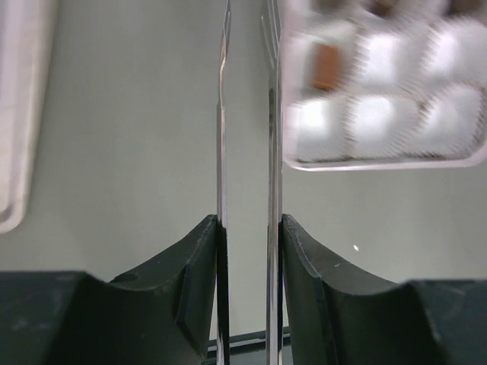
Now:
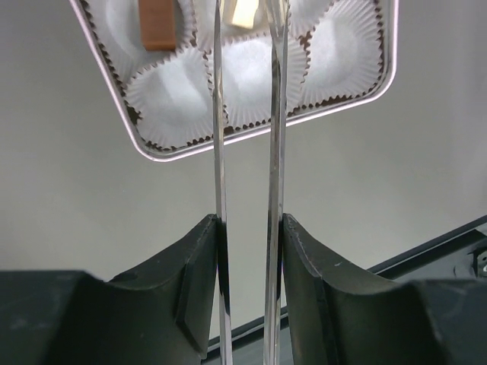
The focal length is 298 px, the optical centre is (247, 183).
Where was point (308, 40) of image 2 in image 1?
[427, 107]
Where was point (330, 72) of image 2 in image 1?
[430, 133]
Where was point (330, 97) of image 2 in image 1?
[429, 152]
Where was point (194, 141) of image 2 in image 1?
[320, 159]
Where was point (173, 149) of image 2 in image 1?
[305, 162]
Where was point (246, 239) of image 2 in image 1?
hidden
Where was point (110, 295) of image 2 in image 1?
on the gripper
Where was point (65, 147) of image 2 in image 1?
[211, 139]
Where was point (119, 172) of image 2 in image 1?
[241, 168]
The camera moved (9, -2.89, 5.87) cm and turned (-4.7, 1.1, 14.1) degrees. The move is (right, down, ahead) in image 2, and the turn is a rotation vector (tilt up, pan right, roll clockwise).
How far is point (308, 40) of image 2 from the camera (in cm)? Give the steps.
Match in image 1: (427, 107)
Lens distortion: small
Without the rotation = (427, 107) rotated by (4.7, -1.1, -14.1) degrees = (397, 39)
Parallax in x = 397 − 308 = 89 px
Pixels from centre = 397 − 247 = 150 px
Depth = (focal length × move right − pixels from centre × move ahead) / parallax = (298 × 9 − 150 × 5.87) / 89 = (2682 − 880.5) / 89 = 1801.5 / 89 = 20.2 cm
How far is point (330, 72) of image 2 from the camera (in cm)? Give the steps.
Match in image 1: (430, 133)
Lens distortion: small
Without the rotation = (430, 133) rotated by (4.7, -1.1, -14.1) degrees = (406, 65)
Parallax in x = 406 − 330 = 76 px
Pixels from centre = 406 − 247 = 159 px
Depth = (focal length × move right − pixels from centre × move ahead) / parallax = (298 × 9 − 159 × 5.87) / 76 = (2682 − 933.33) / 76 = 1748.67 / 76 = 23.0 cm
